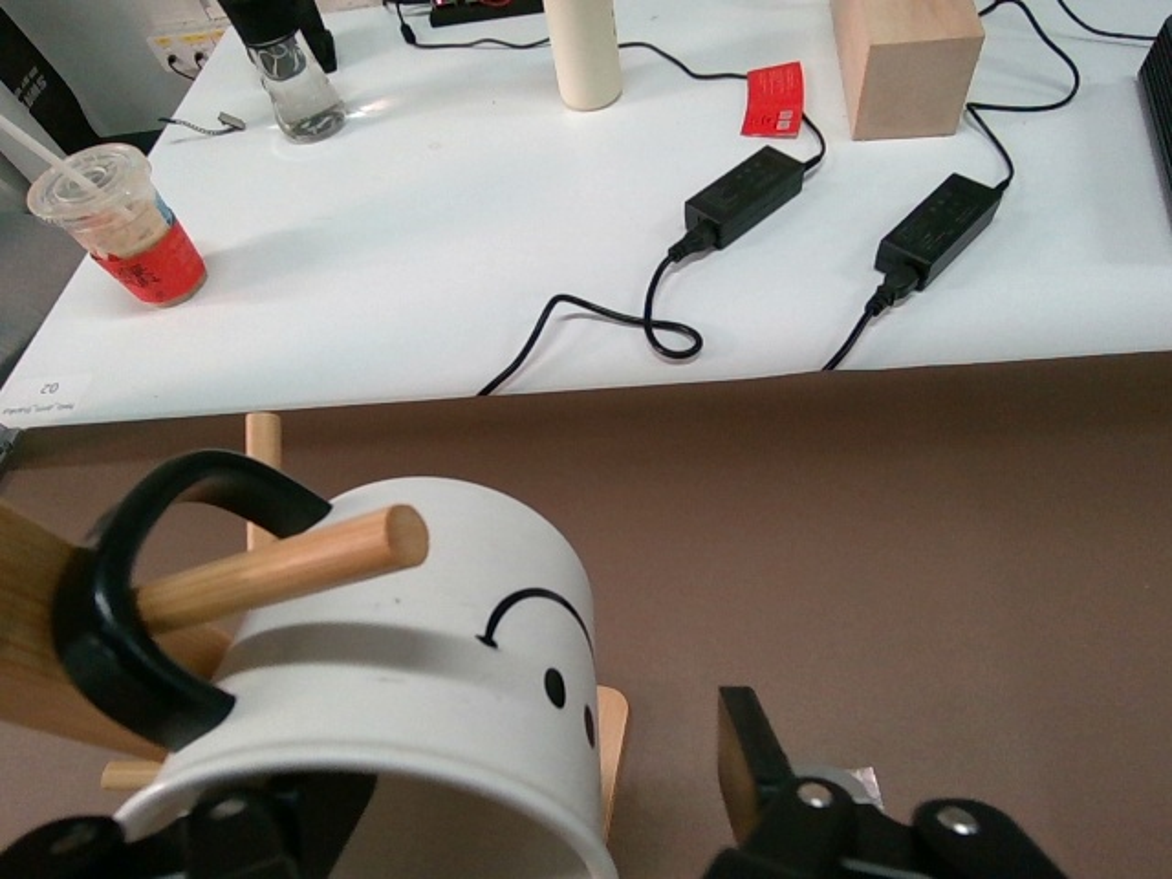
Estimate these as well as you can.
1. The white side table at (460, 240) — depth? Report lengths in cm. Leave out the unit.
66.1
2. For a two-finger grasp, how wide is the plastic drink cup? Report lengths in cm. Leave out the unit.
8.3
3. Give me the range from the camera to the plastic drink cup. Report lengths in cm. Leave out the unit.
60.2
